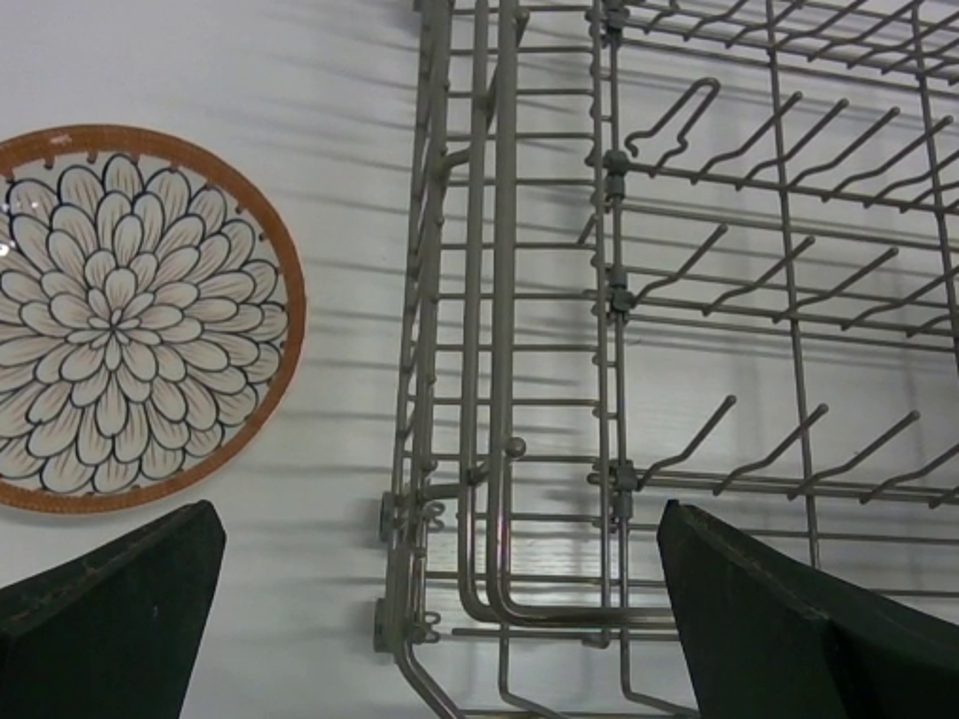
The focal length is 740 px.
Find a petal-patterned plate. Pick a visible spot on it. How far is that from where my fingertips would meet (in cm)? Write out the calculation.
Where the fingertips would meet: pixel (436, 519), depth ≈ 14.9 cm
Petal-patterned plate: pixel (82, 303), depth ≈ 38.8 cm
Ahead = object depth - fingertip depth = 38.8 - 14.9 = 23.9 cm
Right of the fingertips ≈ -19.8 cm
Down from the fingertips ≈ -8.4 cm
Straight-line distance = sqrt(ahead^2 + right^2 + down^2) = sqrt(23.9^2 + (-19.8)^2 + (-8.4)^2) = 32.2 cm
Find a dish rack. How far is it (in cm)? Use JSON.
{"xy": [738, 235], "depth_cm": 46.2}
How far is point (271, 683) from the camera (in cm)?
36.2
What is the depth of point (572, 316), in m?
0.427
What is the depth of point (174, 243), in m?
0.408
